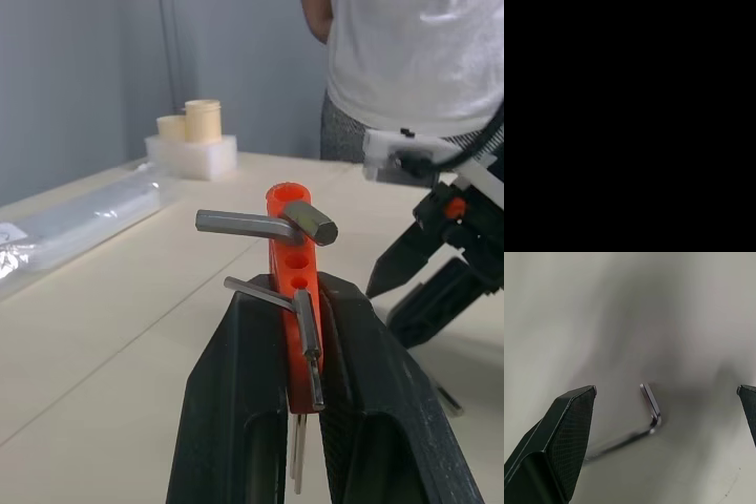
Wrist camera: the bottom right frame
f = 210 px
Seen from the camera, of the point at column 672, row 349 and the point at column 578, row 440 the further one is the point at column 672, row 349.
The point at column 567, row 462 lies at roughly 6.7 centimeters from the camera.
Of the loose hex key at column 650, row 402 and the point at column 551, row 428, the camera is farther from the loose hex key at column 650, row 402.
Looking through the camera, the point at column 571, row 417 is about 7.1 centimeters away.
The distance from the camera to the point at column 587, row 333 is 12.3 centimeters.
